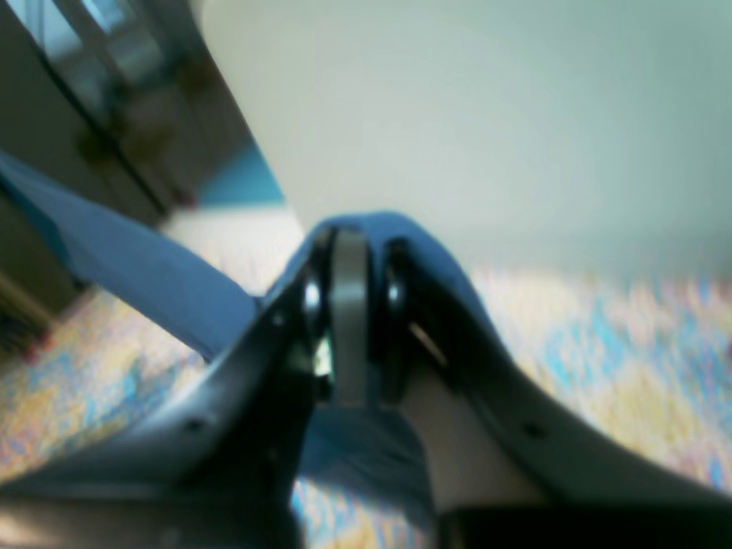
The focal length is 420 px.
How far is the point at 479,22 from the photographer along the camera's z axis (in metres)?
0.44

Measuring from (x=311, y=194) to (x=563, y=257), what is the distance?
41.0 cm

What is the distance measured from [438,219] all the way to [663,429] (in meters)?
0.38

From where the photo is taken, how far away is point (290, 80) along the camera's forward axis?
0.58 m

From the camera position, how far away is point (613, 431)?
0.44m

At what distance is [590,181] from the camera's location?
1.661ft

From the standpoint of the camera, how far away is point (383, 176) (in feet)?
2.07

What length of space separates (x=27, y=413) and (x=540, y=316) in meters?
0.92

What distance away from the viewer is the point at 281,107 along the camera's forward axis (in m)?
0.62

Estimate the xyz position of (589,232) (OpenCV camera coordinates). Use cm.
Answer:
(29.6, -5.5, 55.4)

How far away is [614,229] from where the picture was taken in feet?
1.76

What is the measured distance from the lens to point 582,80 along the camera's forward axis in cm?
43.6

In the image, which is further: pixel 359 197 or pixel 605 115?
pixel 359 197

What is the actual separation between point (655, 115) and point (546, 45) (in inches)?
5.28

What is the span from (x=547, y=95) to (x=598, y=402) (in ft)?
1.13

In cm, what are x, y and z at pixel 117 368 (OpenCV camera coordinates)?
(-46.8, 17.7, 77.8)

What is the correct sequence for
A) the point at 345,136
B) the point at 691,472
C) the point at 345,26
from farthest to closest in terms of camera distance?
the point at 345,136 > the point at 345,26 > the point at 691,472

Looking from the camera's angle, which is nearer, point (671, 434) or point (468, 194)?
point (671, 434)

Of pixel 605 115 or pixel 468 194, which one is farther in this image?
pixel 468 194

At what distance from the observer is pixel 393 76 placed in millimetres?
521

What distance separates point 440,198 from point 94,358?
73.3cm

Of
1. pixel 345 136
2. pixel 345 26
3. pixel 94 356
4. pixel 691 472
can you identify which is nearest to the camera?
pixel 691 472

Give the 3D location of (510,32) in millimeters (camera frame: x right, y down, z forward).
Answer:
(151, -252, 435)
